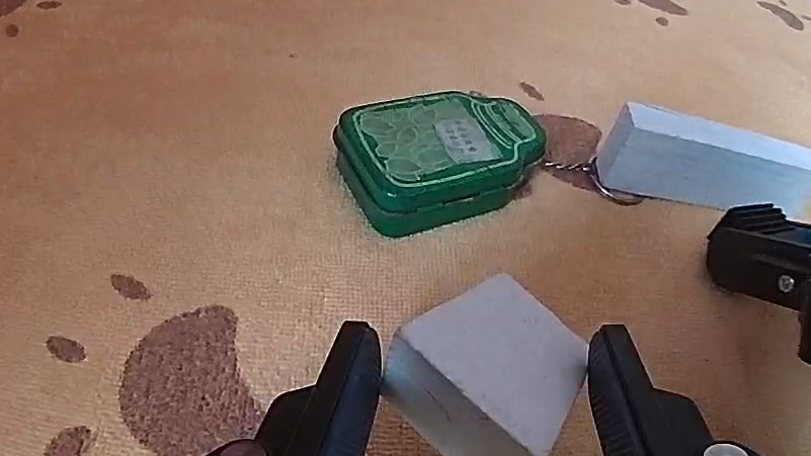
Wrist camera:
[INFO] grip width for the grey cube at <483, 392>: 1.4 inches
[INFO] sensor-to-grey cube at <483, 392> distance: 4.2 inches
